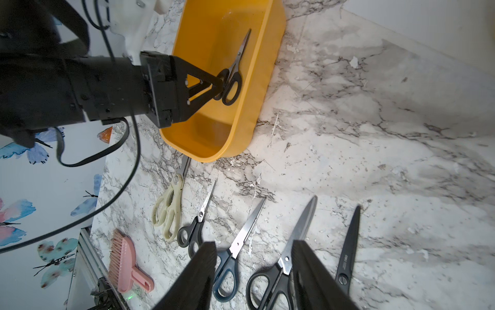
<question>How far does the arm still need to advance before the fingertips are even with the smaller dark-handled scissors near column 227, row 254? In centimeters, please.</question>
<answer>Approx. 10.9 centimeters.</answer>
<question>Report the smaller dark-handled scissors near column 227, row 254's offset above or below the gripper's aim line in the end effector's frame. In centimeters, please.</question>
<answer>Looks like 15.7 centimeters down.</answer>
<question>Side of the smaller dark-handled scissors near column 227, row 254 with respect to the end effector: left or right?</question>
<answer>The smaller dark-handled scissors near column 227, row 254? left.</answer>
